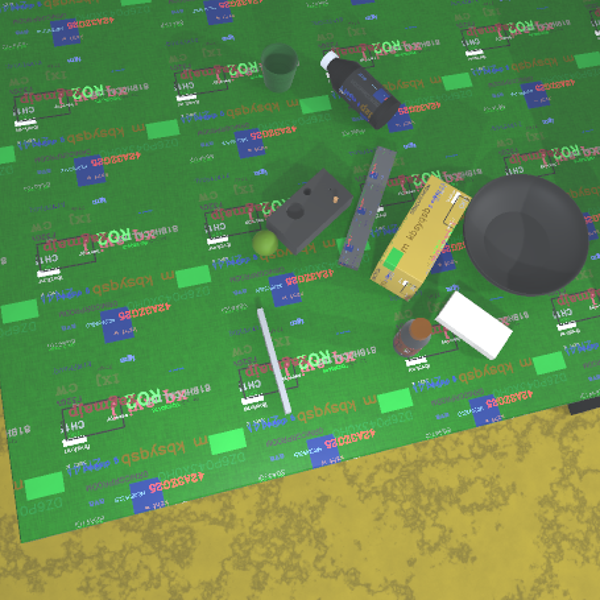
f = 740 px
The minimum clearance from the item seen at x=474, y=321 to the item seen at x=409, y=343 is 3.9 cm.
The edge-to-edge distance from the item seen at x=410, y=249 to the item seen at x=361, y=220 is 2.3 cm.
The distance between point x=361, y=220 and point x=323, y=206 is 6.8 cm.
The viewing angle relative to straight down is 16°.
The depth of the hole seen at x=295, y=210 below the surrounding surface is 1.1 cm.
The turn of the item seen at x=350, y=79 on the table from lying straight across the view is 46°.
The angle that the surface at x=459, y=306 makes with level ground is 0°.
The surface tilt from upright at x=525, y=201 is 62°.
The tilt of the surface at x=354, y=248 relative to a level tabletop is 0°.
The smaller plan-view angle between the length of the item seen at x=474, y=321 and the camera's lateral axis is 37°.
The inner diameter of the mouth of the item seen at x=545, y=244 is 19.9 cm.
